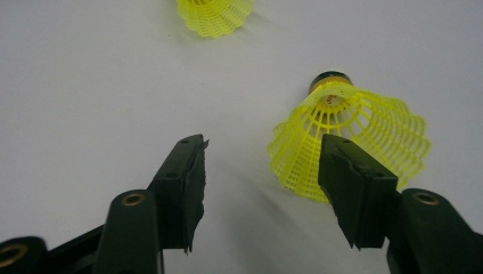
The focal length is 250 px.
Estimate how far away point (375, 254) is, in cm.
11.4
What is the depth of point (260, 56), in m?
0.190
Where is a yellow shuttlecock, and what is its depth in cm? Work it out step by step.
Position in the image: (213, 17)
Edge pixels: (183, 18), (244, 18)
Span in the image = 244 - 183 = 61 px
True span: about 4.9 cm
Distance from the camera = focal length * true span / span in the image = 250 * 4.9 / 61 = 20.1 cm
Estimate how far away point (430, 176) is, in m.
0.142
